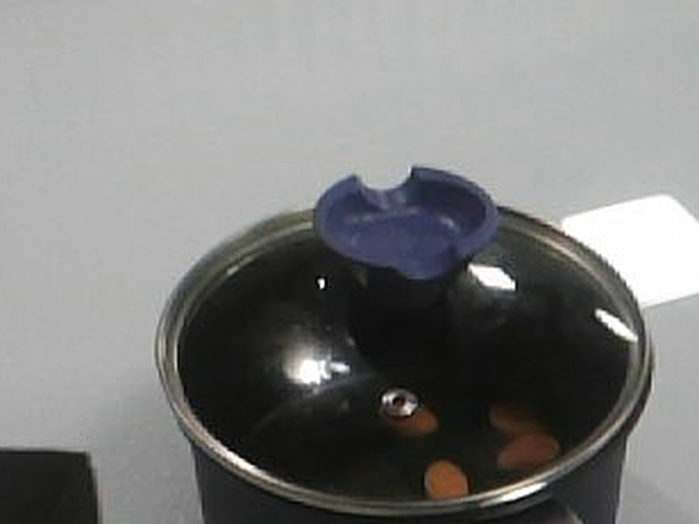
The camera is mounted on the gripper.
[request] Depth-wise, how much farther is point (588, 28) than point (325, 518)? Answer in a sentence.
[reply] How much farther point (588, 28) is than point (325, 518) from the camera: 460 millimetres.
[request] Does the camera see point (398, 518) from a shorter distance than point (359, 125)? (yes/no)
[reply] yes
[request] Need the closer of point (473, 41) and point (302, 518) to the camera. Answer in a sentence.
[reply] In the depth comparison of point (473, 41) and point (302, 518), the closer one is point (302, 518).
